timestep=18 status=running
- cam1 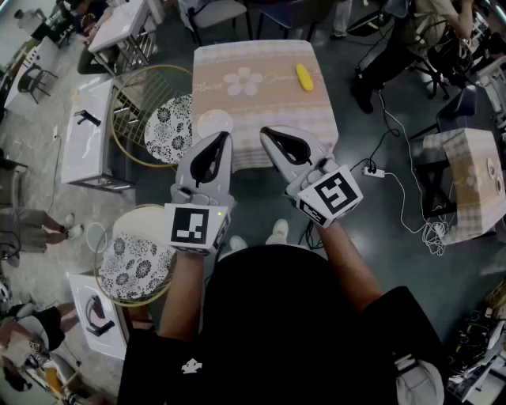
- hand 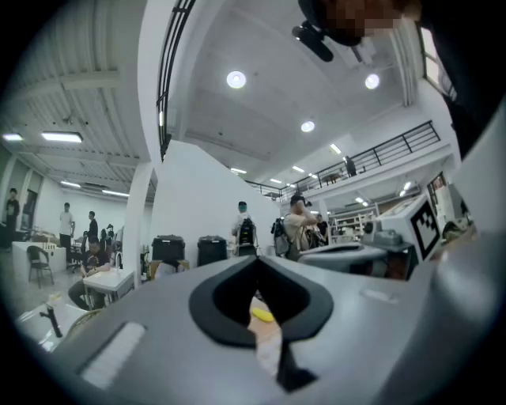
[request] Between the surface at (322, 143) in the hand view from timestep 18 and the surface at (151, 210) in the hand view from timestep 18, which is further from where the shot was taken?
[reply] surface at (322, 143) in the hand view from timestep 18
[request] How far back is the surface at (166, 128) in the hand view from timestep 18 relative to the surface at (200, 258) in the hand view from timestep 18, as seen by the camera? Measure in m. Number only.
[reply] 0.53
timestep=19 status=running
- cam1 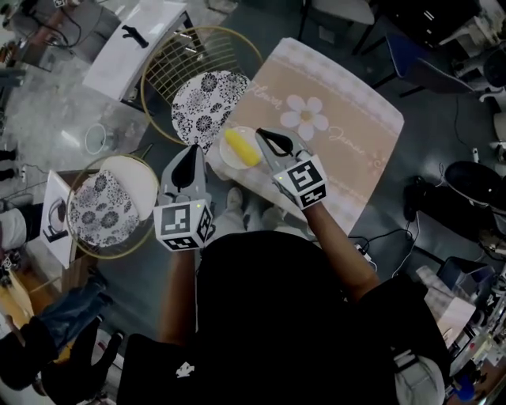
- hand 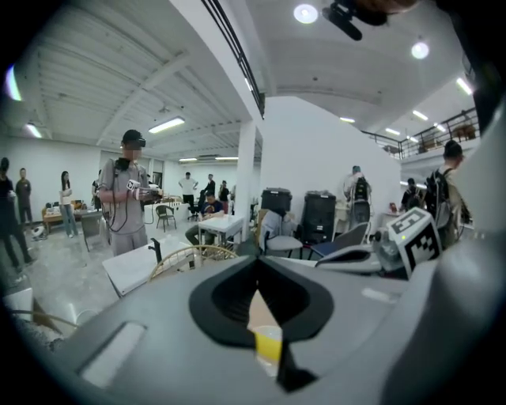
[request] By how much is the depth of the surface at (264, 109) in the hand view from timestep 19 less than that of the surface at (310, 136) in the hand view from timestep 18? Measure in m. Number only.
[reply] 2.38
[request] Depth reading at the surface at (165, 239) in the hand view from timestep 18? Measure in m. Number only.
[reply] 1.67
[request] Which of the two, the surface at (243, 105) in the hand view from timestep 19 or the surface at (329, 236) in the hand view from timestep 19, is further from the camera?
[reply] surface at (329, 236) in the hand view from timestep 19
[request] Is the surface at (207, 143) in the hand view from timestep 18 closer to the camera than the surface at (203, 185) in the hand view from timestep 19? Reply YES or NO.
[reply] NO
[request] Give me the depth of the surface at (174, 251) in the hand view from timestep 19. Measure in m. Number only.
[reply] 0.85
